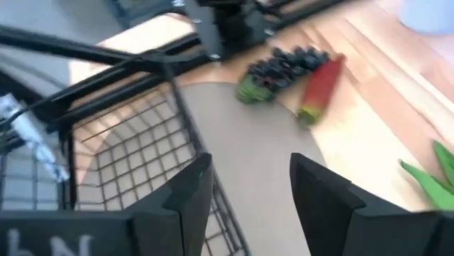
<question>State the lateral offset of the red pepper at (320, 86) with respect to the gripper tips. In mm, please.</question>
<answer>right: 128</answer>
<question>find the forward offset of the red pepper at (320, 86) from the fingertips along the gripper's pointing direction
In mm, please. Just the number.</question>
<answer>241</answer>
